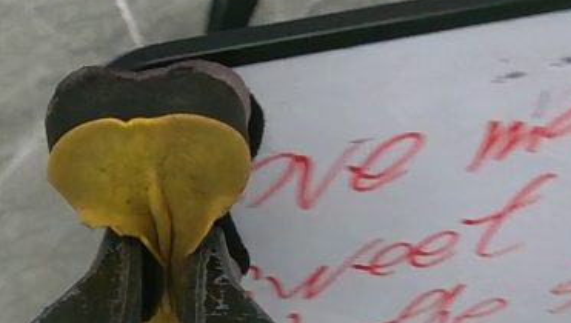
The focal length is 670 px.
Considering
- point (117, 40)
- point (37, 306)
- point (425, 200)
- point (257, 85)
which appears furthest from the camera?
point (117, 40)

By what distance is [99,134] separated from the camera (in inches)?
4.20

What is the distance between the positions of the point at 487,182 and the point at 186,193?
3.44 inches

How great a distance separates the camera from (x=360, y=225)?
175mm

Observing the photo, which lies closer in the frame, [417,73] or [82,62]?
[417,73]

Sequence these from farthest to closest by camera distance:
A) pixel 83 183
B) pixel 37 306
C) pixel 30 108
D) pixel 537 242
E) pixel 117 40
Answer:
pixel 117 40 > pixel 30 108 > pixel 37 306 > pixel 537 242 > pixel 83 183

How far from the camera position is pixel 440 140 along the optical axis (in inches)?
6.23

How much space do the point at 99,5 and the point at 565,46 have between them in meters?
0.225

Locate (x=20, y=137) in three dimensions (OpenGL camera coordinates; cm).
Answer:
(-11.4, 1.0, -27.5)

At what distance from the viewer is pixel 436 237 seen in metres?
0.185

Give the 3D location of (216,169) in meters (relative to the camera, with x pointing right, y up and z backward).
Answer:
(-0.012, -0.001, -0.113)

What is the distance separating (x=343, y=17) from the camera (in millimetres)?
136

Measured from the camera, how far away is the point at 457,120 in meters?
0.154

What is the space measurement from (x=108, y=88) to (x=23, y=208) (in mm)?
178

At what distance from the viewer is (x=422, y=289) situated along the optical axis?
20.2 centimetres

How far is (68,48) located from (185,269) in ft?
0.698

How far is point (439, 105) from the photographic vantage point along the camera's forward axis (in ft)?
0.492

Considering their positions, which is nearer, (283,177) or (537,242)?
(283,177)

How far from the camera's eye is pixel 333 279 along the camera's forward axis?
18.9cm

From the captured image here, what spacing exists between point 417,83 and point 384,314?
0.290ft

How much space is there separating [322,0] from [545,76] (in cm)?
23.2

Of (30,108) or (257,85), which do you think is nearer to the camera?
(257,85)

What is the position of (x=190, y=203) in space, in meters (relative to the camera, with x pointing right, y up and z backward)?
(-0.017, -0.007, -0.116)
